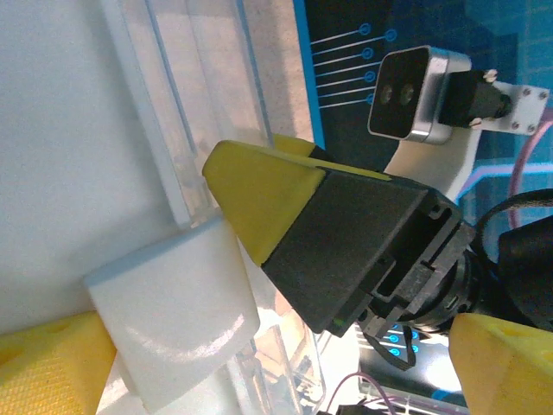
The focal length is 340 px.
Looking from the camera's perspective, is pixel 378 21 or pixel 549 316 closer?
pixel 549 316

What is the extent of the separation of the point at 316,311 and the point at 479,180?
1.785 ft

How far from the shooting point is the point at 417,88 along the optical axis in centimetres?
15.1

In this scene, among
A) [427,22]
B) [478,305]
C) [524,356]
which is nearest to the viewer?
[524,356]

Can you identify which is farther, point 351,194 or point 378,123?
point 378,123

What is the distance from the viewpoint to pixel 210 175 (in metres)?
0.12

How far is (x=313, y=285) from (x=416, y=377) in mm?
787

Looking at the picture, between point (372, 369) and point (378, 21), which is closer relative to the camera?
point (378, 21)

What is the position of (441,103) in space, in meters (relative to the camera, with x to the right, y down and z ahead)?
(0.074, -0.046, 0.149)

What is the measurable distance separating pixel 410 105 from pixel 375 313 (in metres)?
0.10

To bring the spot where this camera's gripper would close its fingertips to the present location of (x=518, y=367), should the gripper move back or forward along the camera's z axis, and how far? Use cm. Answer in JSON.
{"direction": "back", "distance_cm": 2.6}

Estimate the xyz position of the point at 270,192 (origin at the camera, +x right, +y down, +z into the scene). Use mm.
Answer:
(-2, -4, 102)

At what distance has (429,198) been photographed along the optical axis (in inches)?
4.28

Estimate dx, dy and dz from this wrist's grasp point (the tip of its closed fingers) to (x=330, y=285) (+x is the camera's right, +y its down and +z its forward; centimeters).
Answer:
(1.5, -1.0, 1.1)

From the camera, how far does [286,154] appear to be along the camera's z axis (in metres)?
0.11

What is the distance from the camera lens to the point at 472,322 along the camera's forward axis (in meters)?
0.08

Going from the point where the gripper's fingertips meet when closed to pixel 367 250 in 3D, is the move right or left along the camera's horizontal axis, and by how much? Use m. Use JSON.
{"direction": "right", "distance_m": 0.026}

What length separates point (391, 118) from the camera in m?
0.17

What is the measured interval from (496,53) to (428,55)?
44.0cm

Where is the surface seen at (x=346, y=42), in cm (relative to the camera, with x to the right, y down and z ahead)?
(11.8, -27.5, 56.1)

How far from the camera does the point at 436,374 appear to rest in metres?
0.71

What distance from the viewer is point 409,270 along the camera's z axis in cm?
11.8

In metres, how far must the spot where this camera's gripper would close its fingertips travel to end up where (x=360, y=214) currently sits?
0.04

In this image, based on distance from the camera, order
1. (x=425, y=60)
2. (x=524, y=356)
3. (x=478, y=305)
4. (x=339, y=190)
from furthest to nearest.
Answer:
(x=478, y=305)
(x=425, y=60)
(x=339, y=190)
(x=524, y=356)

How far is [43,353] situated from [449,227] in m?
0.12

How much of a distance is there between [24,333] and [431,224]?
0.12 m

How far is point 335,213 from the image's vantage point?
10.0cm
